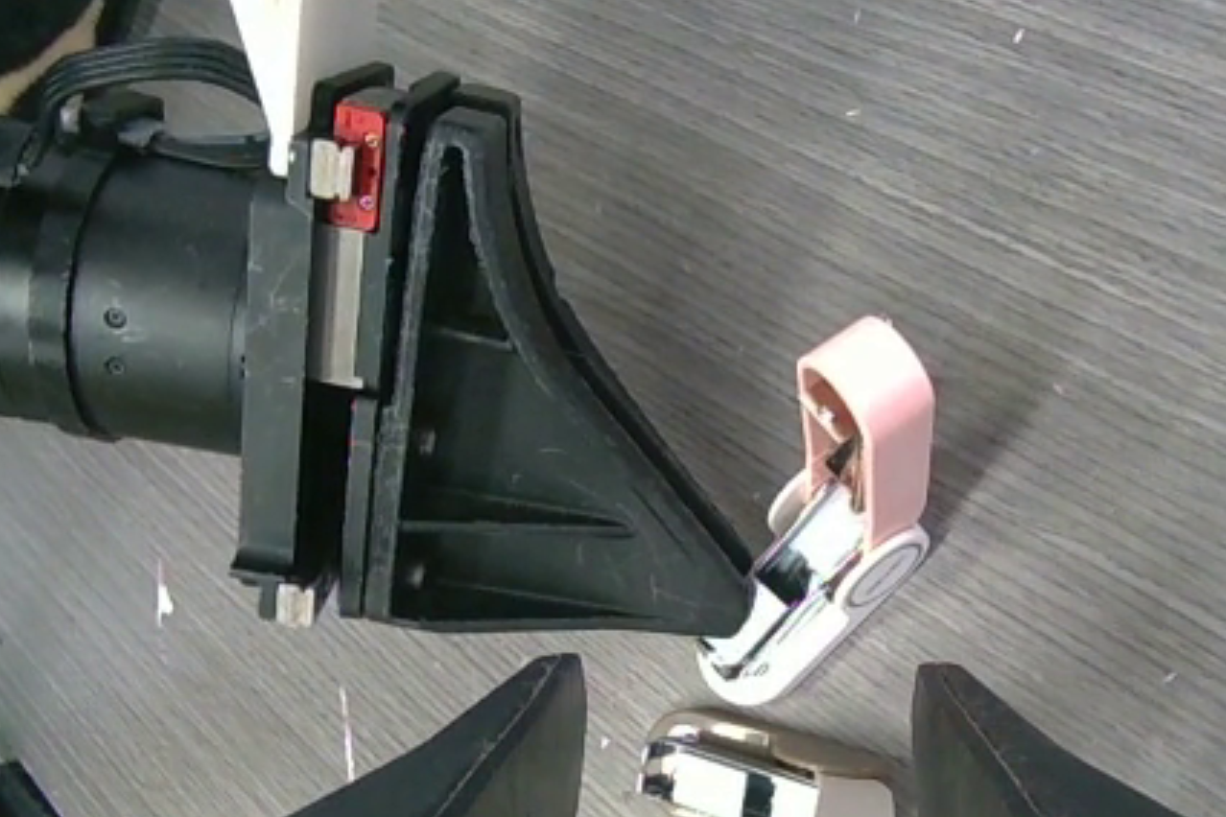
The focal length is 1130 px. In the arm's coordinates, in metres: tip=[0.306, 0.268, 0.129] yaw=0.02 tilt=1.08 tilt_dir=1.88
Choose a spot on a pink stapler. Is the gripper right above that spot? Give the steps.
Pink stapler: at (850, 545)
Where the gripper would land: (1000, 692)
Offset right in the picture ≈ -0.025 m
Offset up in the picture ≈ 0.032 m
Picture right, in the arm's axes = (cos(yaw), sin(yaw)) = (cos(0.02), sin(0.02)) = (1.000, 0.020)
Picture up, in the arm's axes = (-sin(yaw), cos(yaw)) = (-0.020, 1.000)
Move = offset right × picture right + offset up × picture up = -0.025 × (1.000, 0.020) + 0.032 × (-0.020, 1.000) = (-0.026, 0.032) m
Goal = tip + move = (0.306, 0.268) + (-0.026, 0.032) = (0.280, 0.300) m
Length of the move = √((-0.026)² + 0.032²) = 0.041 m
Lined up (within 0.02 m)? 0.041 ≥ 0.02, so no
